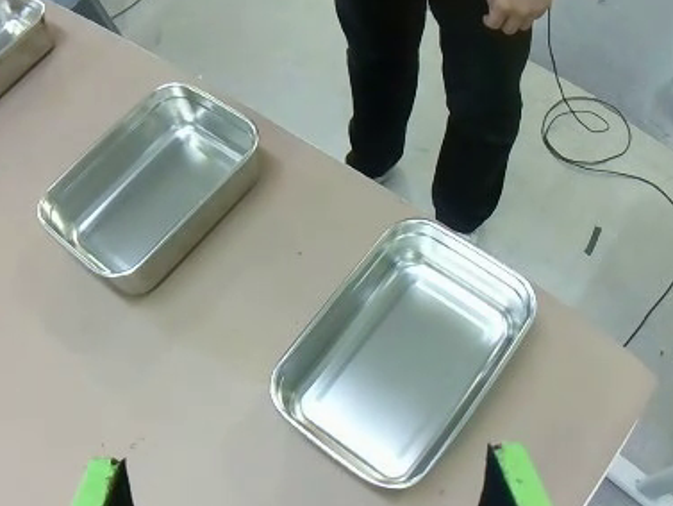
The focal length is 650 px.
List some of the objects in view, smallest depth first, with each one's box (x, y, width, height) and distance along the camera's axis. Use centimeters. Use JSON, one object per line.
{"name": "rectangular metal tray", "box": [271, 220, 265, 268], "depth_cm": 49.3}
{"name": "rectangular metal tray", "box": [37, 84, 222, 211], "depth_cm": 59.5}

